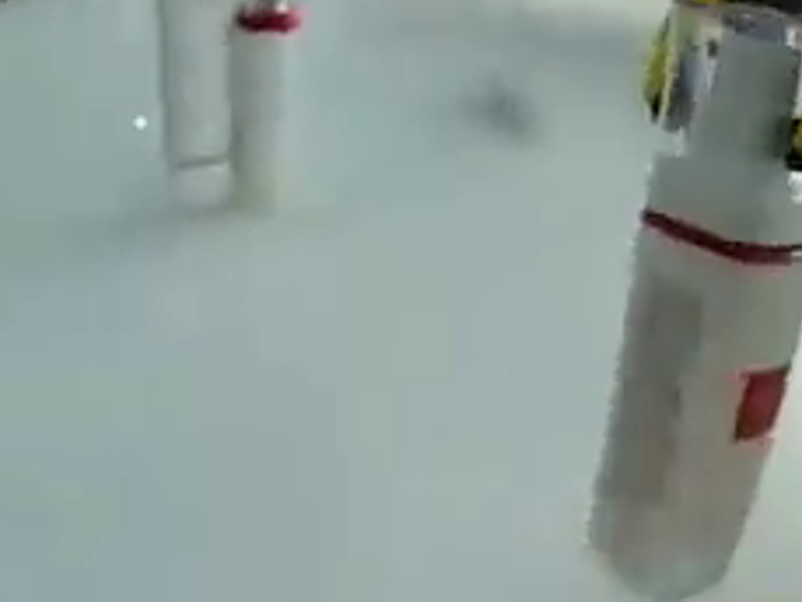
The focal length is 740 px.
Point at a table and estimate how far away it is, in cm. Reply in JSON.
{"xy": [36, 390], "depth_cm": 29.9}
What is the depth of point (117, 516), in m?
0.256
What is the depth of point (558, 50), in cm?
94.5
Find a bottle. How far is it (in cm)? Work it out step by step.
Location: (695, 372)
Edges: (627, 292), (799, 329)
Size in pixels = √((799 - 627)² + (329 - 292)²) = 176 px
True size ≈ 3.3 cm
Depth = focal length · true size / size in pixels = 740 · 3.3 / 176 = 13.9 cm
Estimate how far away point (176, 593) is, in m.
0.236
